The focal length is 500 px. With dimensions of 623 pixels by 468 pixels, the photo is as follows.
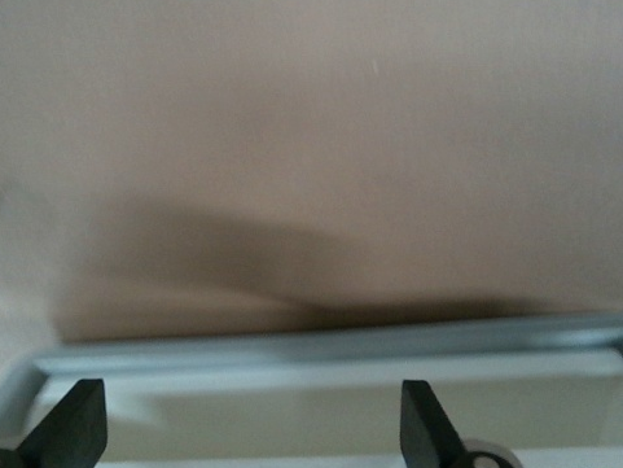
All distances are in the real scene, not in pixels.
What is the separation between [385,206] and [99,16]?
0.123m

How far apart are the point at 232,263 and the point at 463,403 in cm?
11.4

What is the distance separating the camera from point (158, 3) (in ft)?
0.527

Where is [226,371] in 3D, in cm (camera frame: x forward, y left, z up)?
(21.8, 3.7, -6.0)

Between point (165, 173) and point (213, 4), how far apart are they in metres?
0.065

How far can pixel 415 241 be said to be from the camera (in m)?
0.206

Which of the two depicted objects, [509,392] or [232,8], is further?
[509,392]

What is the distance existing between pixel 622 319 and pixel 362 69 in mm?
151

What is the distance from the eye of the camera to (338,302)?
222mm

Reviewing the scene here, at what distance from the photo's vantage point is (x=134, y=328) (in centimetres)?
23.2

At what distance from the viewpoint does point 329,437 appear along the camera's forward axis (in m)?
0.225

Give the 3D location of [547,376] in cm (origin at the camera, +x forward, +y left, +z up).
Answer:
(20.9, -9.5, -5.8)

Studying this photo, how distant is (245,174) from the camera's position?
19.2 centimetres

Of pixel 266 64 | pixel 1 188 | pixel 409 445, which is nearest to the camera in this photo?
pixel 409 445

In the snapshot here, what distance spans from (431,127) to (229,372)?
0.131 m

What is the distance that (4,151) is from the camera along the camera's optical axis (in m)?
0.188

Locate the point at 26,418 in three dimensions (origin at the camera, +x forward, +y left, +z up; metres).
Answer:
(0.208, 0.121, -0.078)

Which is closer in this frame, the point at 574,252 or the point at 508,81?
the point at 508,81

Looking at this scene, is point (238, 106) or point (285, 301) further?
point (285, 301)

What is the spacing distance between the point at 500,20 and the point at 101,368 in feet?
0.691

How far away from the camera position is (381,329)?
228mm

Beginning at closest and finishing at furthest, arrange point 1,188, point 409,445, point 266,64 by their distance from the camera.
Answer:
1. point 409,445
2. point 266,64
3. point 1,188

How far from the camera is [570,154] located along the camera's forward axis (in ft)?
0.610
